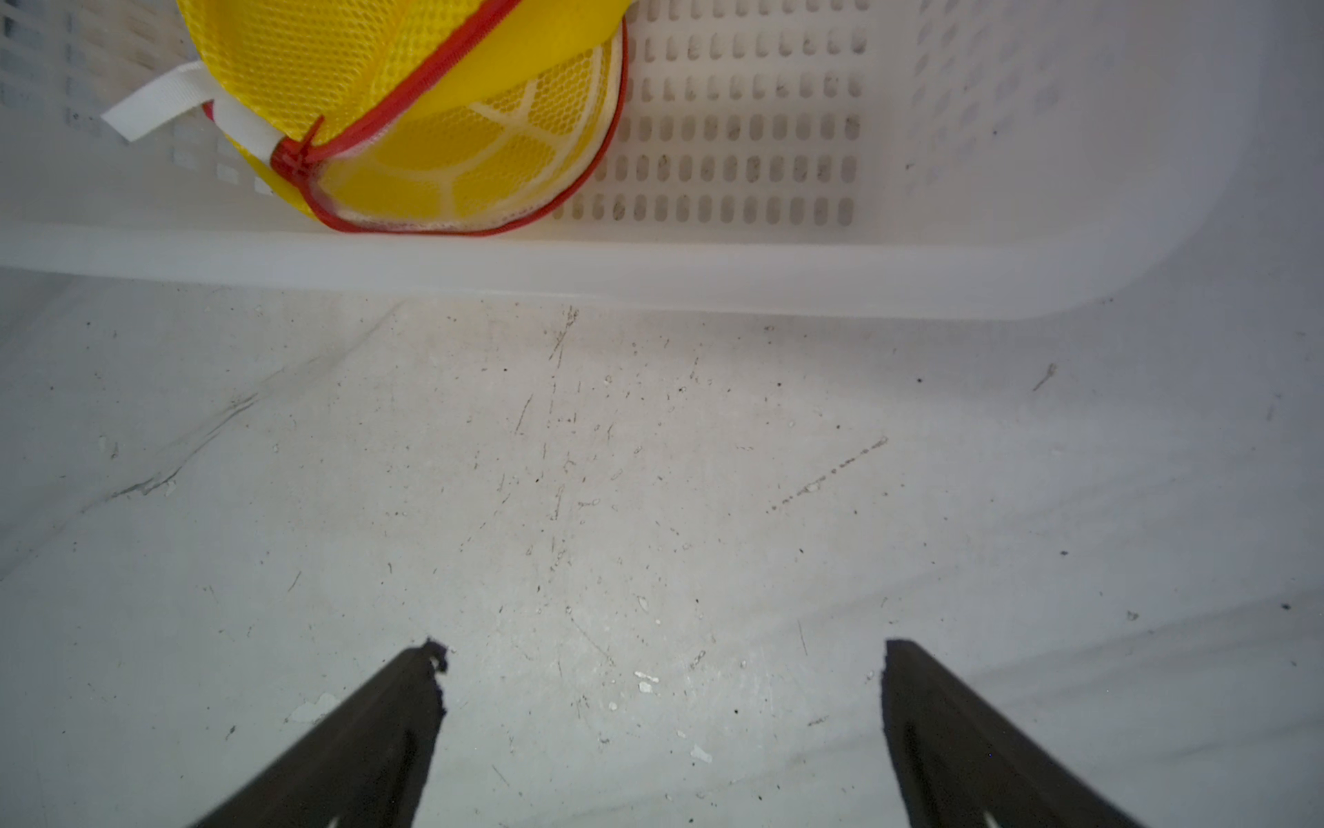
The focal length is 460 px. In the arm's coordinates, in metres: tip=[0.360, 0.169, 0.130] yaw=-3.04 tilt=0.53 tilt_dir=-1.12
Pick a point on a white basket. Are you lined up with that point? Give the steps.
White basket: pixel (862, 156)
Spot straight below the gripper: (706, 534)
Gap right in the image ≈ 0.063 m
Gap up in the image ≈ 0.148 m
Image right, in the arm's axes = (cos(yaw), sin(yaw)) = (cos(-3.04), sin(-3.04)) = (-0.995, -0.101)
Image up, in the arm's axes = (-sin(yaw), cos(yaw)) = (0.101, -0.995)
Move = gap right × image right + gap up × image up = 0.063 × (-0.995, -0.101) + 0.148 × (0.101, -0.995) = (-0.048, -0.154) m
Goal = tip + move = (0.360, 0.169) + (-0.048, -0.154) = (0.312, 0.015) m
Length of the move = √((-0.048)² + (-0.154)²) = 0.161 m
Lined up (within 0.02 m)? 0.161 ≥ 0.02, so no
